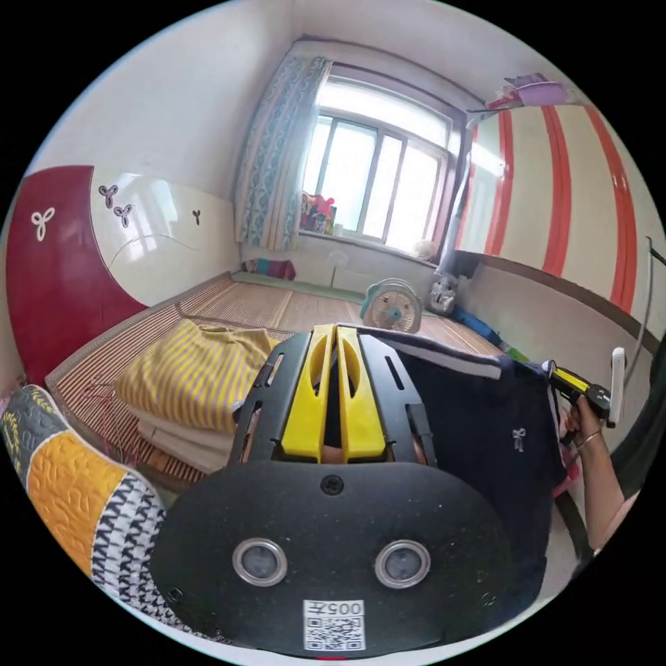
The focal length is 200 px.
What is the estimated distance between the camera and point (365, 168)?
1997mm

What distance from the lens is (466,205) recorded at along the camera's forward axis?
1577 millimetres

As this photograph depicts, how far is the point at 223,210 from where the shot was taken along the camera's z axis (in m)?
1.45

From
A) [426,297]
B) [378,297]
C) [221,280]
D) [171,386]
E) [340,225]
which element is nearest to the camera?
[171,386]

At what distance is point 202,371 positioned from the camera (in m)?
0.40

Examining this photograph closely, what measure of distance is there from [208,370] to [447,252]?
7.971ft

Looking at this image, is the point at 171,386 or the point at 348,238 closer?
the point at 171,386

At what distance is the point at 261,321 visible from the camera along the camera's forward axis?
1094 mm

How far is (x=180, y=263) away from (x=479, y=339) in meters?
2.58

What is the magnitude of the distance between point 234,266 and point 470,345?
2.44m

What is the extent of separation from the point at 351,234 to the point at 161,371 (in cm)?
243.9

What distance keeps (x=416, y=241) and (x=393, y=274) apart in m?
0.73

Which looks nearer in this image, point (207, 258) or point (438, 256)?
point (207, 258)

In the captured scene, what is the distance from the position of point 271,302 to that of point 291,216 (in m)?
1.06

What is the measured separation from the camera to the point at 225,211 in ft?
4.86

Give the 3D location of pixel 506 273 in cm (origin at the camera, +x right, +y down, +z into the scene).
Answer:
(199.5, -73.2, 168.0)

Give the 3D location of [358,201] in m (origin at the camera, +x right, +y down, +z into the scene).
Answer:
(0.296, -1.758, 2.186)

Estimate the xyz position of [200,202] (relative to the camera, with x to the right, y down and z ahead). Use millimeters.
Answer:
(-989, -979, 1023)

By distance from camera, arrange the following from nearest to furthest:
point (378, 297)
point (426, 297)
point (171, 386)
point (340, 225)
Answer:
point (171, 386) < point (378, 297) < point (340, 225) < point (426, 297)

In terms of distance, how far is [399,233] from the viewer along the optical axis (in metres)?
2.48

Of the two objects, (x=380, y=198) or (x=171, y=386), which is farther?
(x=380, y=198)

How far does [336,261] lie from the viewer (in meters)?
2.15

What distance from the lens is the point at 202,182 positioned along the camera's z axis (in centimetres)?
101.0
